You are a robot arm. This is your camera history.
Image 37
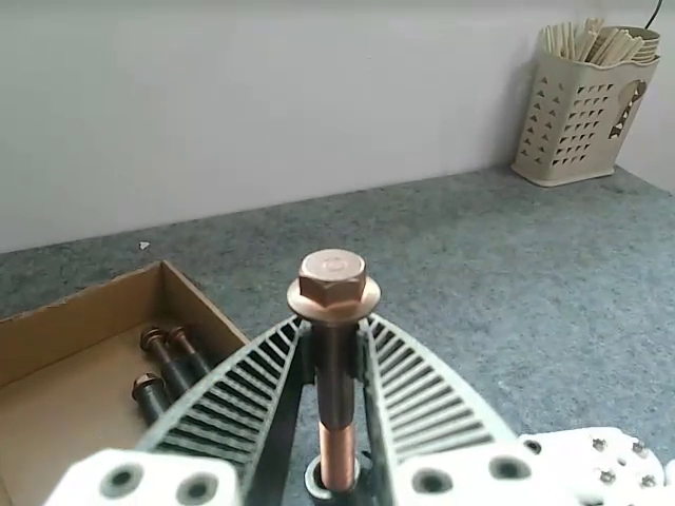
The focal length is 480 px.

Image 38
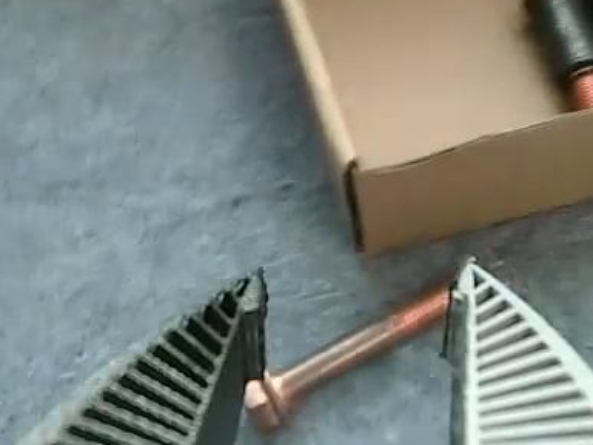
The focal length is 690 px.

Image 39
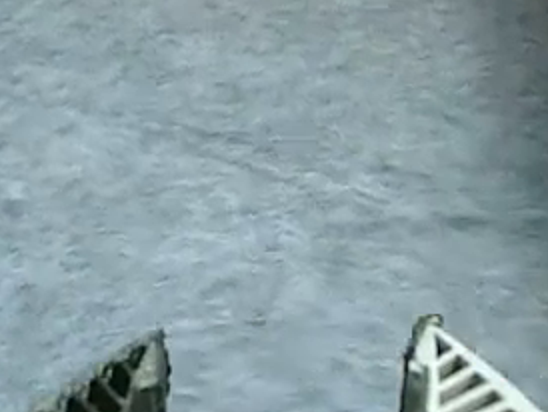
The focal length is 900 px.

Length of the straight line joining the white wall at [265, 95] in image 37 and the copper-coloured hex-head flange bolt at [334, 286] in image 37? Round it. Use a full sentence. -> The copper-coloured hex-head flange bolt at [334, 286] in image 37 lies at a distance from the white wall at [265, 95] in image 37 of about 41 centimetres.
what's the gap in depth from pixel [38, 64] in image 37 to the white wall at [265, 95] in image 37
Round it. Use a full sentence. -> The front-to-back separation from pixel [38, 64] in image 37 back to the white wall at [265, 95] in image 37 is 10 centimetres.
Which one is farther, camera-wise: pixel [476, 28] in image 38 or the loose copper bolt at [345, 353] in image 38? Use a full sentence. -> Ranking pixel [476, 28] in image 38 and the loose copper bolt at [345, 353] in image 38 by depth, the farther comes out as pixel [476, 28] in image 38.
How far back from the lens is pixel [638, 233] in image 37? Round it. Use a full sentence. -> From where the picture was taken, pixel [638, 233] in image 37 is about 56 centimetres away.
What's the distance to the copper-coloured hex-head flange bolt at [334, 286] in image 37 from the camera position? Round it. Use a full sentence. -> The copper-coloured hex-head flange bolt at [334, 286] in image 37 lies at roughly 11 centimetres from the camera.
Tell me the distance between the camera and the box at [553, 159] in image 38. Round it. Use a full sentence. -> The box at [553, 159] in image 38 appears at a camera distance of 19 centimetres.
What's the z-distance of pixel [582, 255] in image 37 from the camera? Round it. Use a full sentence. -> Pixel [582, 255] in image 37 has a depth from the camera of 51 centimetres.
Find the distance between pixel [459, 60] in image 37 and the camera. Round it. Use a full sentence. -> The picture puts pixel [459, 60] in image 37 at a depth of 56 centimetres.
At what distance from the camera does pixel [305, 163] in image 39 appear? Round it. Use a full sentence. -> The z-distance from the camera to pixel [305, 163] in image 39 is 23 centimetres.
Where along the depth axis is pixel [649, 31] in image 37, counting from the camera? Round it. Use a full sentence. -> In camera coordinates, pixel [649, 31] in image 37 has a depth of 61 centimetres.
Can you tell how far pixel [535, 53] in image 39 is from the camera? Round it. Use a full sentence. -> The distance from the camera to pixel [535, 53] in image 39 is 24 centimetres.
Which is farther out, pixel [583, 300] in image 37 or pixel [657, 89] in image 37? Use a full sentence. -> Comparing pixel [657, 89] in image 37 and pixel [583, 300] in image 37, the more distant object is pixel [657, 89] in image 37.
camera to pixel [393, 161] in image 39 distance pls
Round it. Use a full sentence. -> The z-distance from the camera to pixel [393, 161] in image 39 is 23 centimetres.
